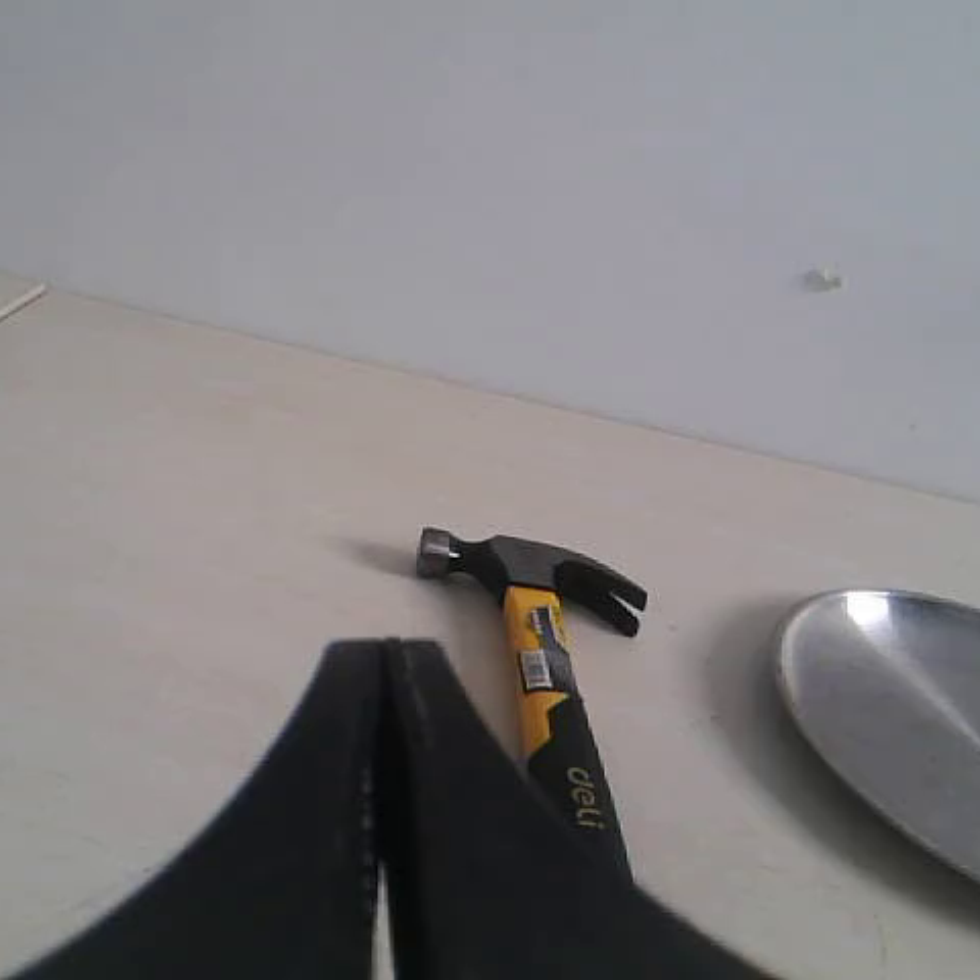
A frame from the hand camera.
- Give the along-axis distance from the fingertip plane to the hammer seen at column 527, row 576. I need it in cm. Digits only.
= 30.8
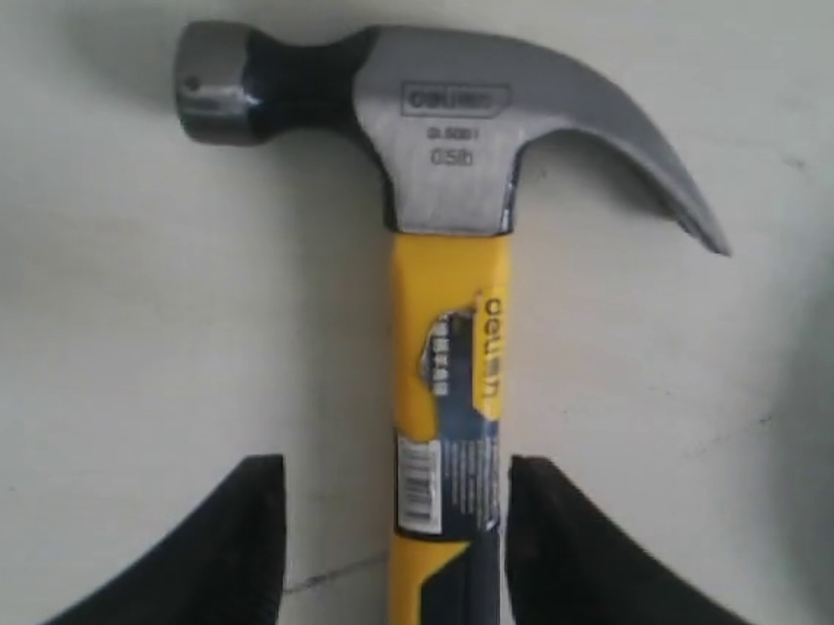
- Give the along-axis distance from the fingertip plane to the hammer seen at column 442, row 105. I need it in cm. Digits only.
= 3.5
